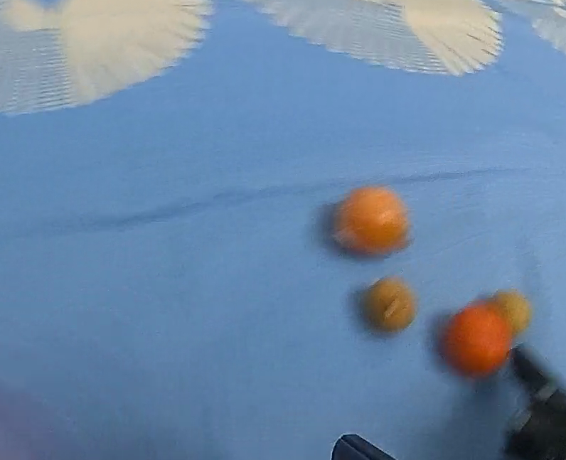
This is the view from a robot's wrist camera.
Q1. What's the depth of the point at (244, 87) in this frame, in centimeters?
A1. 37.0

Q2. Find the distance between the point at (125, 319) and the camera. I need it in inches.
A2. 10.0

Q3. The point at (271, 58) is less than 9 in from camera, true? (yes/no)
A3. no

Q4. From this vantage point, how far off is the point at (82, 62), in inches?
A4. 14.4

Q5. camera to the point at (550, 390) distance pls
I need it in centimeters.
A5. 21.8

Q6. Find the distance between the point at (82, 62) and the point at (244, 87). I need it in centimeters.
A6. 12.2

